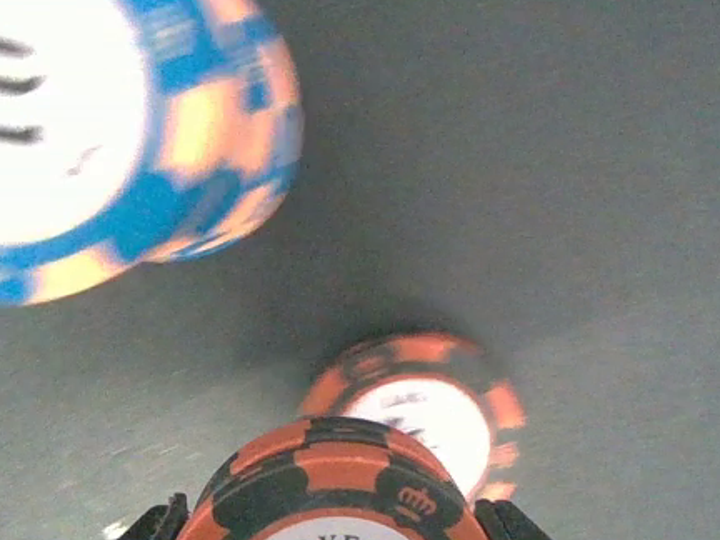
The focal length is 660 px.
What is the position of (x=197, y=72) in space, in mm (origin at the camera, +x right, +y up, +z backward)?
(-15, 18, -61)

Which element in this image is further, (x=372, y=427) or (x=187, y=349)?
(x=187, y=349)

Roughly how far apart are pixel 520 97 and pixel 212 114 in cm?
6.9

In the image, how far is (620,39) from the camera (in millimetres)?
117

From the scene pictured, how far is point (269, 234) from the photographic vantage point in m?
0.114

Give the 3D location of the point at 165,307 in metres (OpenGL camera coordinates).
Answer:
(-0.035, -0.007, -0.114)

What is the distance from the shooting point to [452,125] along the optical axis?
0.379ft

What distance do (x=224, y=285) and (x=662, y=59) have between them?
85 mm

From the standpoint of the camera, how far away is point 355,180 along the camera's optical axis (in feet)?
0.376

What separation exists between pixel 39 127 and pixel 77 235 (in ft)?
0.035

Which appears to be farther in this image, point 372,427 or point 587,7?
point 587,7

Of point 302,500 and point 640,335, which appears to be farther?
point 640,335

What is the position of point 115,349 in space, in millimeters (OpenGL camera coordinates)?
(-44, -14, -114)

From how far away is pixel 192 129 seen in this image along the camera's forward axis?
62 millimetres

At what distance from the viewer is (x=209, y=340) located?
115 mm

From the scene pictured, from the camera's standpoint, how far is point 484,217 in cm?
11.8

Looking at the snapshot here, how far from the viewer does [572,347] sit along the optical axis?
4.85 inches

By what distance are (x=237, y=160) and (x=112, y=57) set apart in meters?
0.021

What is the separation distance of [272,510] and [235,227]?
42mm

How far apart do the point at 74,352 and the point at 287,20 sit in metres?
0.068

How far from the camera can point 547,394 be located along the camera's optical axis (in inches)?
4.88
